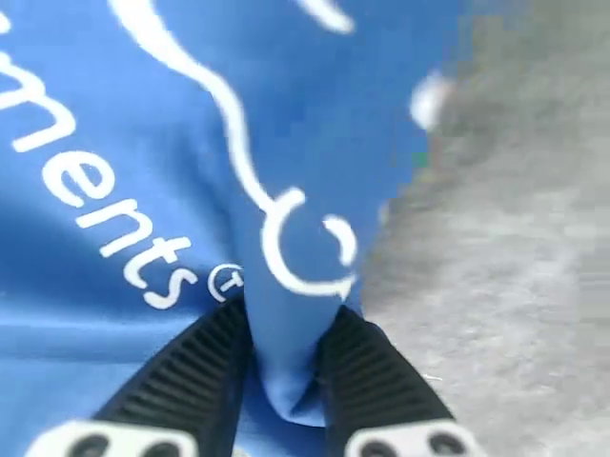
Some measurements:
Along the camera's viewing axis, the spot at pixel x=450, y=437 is 0.08 m out.
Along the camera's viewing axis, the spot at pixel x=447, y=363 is 0.17 m out.
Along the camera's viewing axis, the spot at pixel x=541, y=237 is 0.13 m out.
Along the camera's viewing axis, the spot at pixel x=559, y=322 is 0.16 m out.
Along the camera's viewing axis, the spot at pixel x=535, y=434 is 0.20 m out.
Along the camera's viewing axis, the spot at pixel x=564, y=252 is 0.14 m out.
